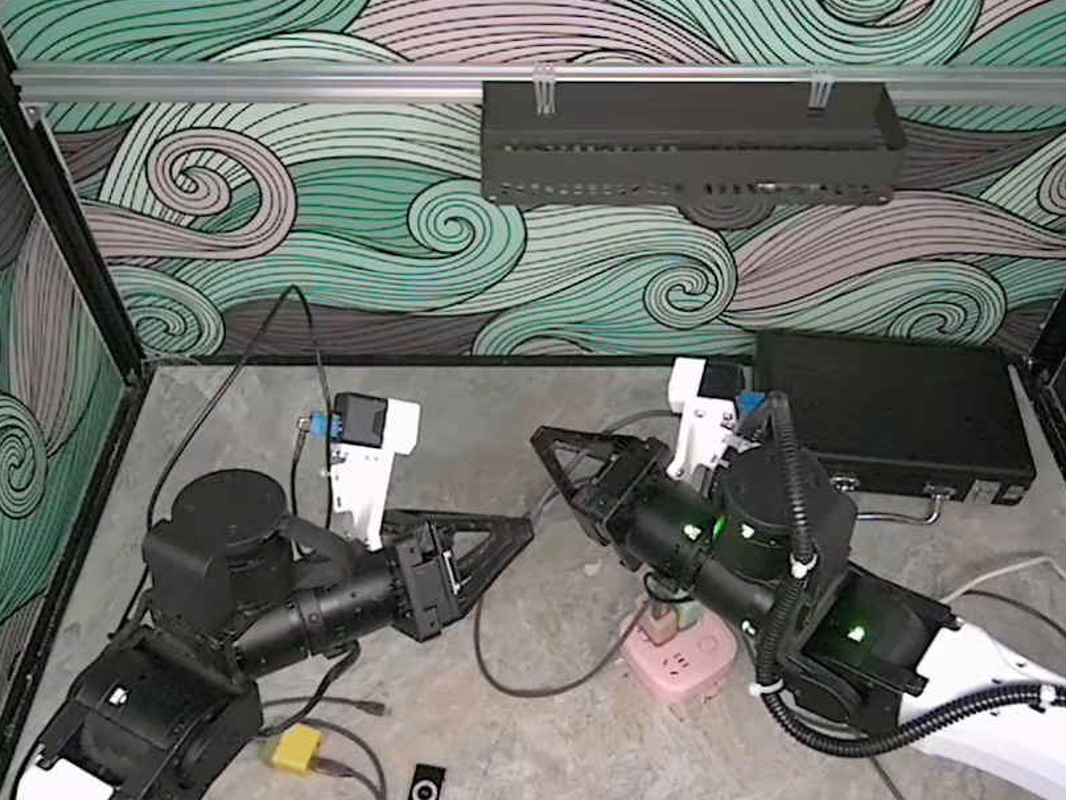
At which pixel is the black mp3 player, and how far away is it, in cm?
(426, 791), 87.3 cm
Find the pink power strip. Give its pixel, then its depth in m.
(682, 669), 0.931 m
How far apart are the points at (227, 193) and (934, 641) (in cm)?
90.0
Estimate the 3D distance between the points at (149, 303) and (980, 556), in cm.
103.5
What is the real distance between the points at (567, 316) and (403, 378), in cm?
22.3
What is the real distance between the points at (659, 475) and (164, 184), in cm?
76.1
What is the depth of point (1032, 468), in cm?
105.1
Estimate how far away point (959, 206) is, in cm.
111.8
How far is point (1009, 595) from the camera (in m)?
1.014
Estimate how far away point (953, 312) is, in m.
1.239
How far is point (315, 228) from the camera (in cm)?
113.9
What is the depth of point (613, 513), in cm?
58.6
